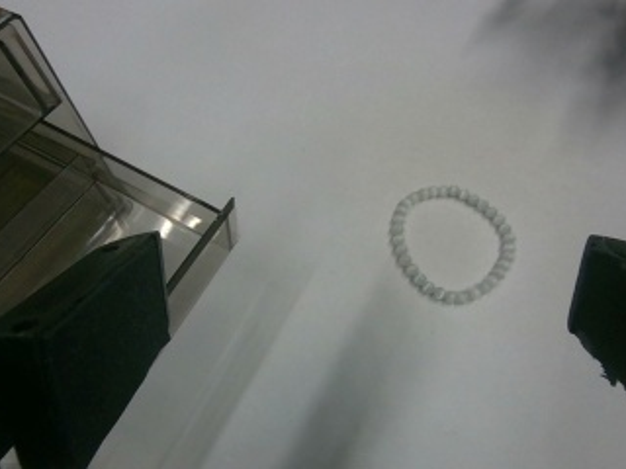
What's the camera's distance to the surface at (278, 307)?
[1] 0.194 metres [2] 0.104 metres
1

the depth at the surface at (617, 180)?
[1] 0.237 metres [2] 0.142 metres
1

So how far away from us is the surface at (61, 32) in this picture?
[1] 0.281 metres [2] 0.130 metres [3] 0.060 metres [4] 0.028 metres
1

Quick one: depth of the surface at (458, 327)?
[1] 0.111 metres [2] 0.192 metres [3] 0.064 metres
2

Seen from the camera, which is farther off, the surface at (104, 104) or the surface at (312, 260)?
[1] the surface at (104, 104) [2] the surface at (312, 260)
1

